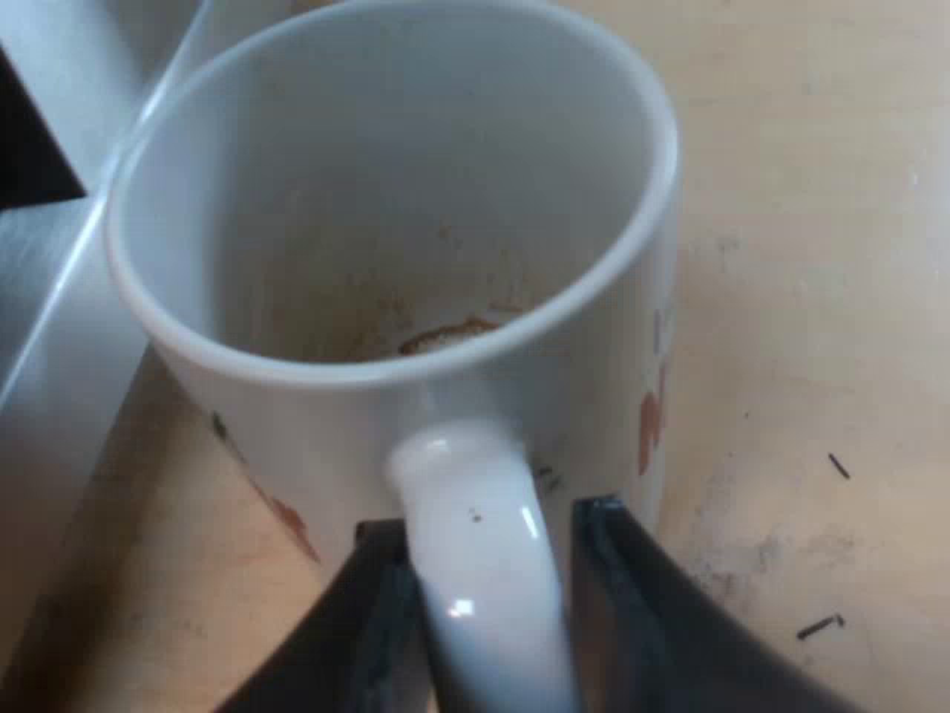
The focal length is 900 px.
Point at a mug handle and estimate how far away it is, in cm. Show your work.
Location: (480, 548)
Endpoints: (422, 587), (553, 558)
Span in pixels = √((553 − 422)² + (587 − 558)²) = 134 px
Physical span ≈ 1.5 cm
Depth = focal length × physical span / span in pixels = 900 × 1.5 / 134 = 10.1 cm
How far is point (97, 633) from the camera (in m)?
0.196
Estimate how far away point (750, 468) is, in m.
0.201
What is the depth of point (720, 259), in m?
0.239
